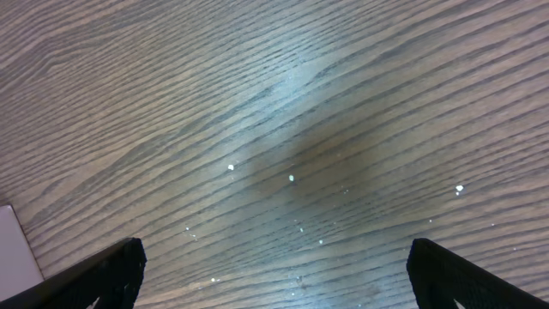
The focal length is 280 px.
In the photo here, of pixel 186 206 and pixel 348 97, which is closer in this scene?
pixel 348 97

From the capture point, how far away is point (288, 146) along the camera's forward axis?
201mm

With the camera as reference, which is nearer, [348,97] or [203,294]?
[348,97]

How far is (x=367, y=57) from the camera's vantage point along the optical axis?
186mm

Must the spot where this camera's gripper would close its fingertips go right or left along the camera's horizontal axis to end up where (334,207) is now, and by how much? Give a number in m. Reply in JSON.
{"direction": "right", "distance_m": 0.046}

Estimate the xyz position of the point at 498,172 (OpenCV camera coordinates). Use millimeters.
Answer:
(153, 13, 185)

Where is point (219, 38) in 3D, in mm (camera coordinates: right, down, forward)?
(-37, -82, 196)

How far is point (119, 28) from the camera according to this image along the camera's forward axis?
204 millimetres

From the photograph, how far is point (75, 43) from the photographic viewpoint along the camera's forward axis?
0.210 m

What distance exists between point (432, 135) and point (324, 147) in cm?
7.3

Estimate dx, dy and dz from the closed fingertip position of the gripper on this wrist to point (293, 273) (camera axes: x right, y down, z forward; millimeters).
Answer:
(17, 57, 119)

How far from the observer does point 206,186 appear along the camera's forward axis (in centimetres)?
21.3

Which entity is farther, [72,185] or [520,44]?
[72,185]

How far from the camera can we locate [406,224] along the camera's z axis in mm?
198

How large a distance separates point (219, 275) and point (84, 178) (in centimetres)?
13.5

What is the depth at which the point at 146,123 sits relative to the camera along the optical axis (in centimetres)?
21.1

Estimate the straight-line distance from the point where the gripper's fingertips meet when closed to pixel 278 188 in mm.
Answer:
112

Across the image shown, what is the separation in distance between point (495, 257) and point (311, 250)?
0.419 ft

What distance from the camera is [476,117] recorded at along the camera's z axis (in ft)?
0.599

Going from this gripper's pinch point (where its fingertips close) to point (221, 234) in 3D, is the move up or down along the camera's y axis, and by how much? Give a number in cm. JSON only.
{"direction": "down", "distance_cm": 2.8}

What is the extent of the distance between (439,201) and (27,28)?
1.092 feet

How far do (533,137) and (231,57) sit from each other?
20.9 centimetres

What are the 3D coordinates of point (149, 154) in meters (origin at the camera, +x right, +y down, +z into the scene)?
(-0.095, 0.001, 0.215)

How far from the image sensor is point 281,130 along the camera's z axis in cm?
20.0

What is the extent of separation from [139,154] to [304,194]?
0.130 m
